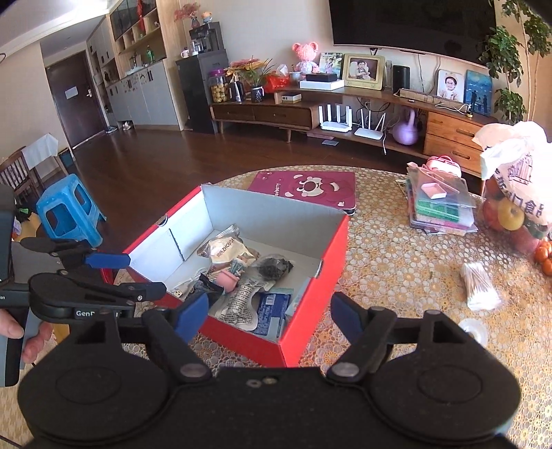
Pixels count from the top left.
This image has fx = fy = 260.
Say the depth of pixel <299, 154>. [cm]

Maybe 191.1 cm.

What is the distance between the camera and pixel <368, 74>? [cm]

Maybe 153.6 cm.

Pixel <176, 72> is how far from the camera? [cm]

Close to 246.4 cm.

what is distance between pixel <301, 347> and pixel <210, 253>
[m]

approx 0.216 m

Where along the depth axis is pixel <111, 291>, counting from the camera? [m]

Depth: 0.172 m.

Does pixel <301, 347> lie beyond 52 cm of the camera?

nope

